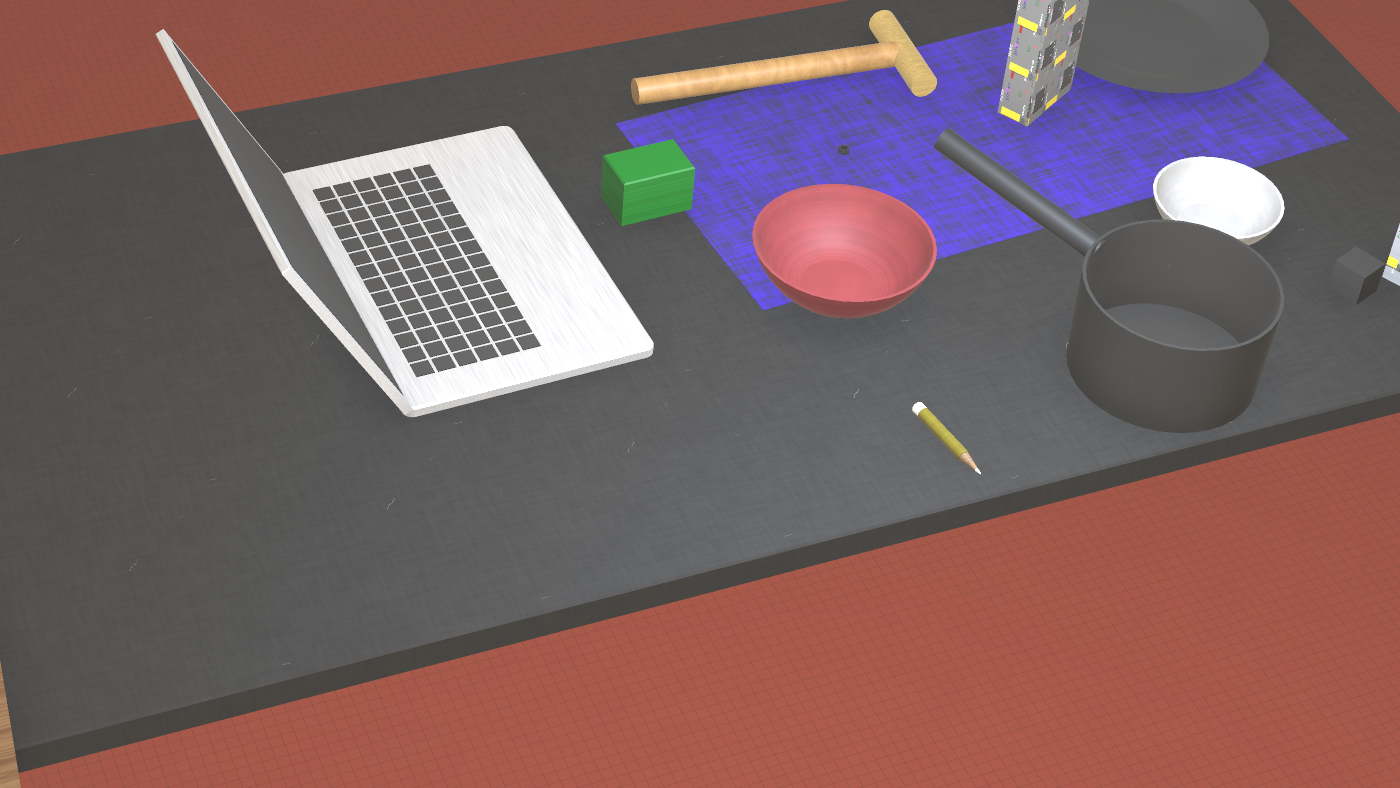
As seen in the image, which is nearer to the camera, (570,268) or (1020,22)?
(570,268)

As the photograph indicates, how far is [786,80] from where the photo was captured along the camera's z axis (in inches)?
98.64

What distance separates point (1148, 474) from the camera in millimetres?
2186

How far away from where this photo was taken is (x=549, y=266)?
227.3 cm

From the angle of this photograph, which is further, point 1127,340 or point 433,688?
point 433,688

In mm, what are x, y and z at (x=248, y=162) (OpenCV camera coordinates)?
(-371, -190, 2146)

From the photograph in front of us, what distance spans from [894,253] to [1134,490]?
2.811 ft

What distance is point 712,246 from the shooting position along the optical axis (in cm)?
232.8

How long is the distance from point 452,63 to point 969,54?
118.2 centimetres

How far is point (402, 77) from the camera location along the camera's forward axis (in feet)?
11.654

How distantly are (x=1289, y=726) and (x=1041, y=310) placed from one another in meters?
0.748

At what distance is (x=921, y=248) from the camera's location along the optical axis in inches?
90.03

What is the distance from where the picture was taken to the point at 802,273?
7.555 ft

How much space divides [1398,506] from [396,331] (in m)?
1.404

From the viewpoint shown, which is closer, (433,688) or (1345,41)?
(433,688)

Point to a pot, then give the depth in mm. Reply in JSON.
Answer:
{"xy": [1158, 302], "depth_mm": 2307}

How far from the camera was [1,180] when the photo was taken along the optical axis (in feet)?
7.622

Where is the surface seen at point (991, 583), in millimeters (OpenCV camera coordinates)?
(328, 213, 2933)

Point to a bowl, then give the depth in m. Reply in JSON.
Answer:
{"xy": [1219, 197], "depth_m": 2.422}
